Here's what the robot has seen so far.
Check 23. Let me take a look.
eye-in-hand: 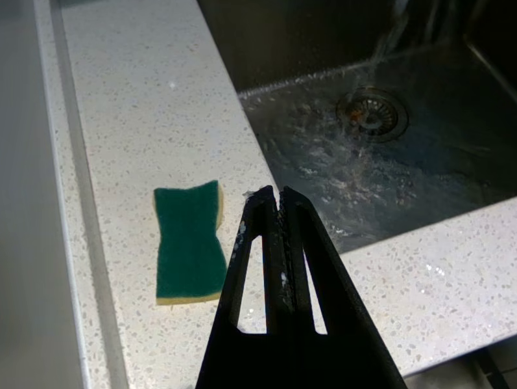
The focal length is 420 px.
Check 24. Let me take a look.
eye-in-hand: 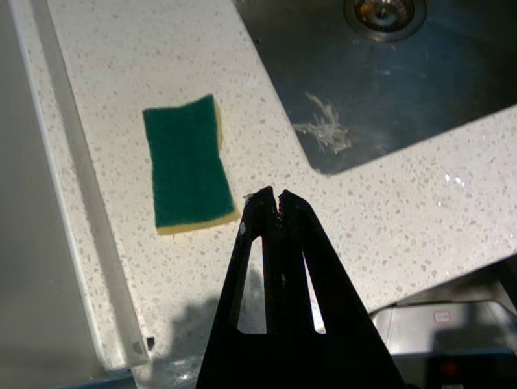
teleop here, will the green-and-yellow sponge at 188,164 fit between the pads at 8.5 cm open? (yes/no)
Yes

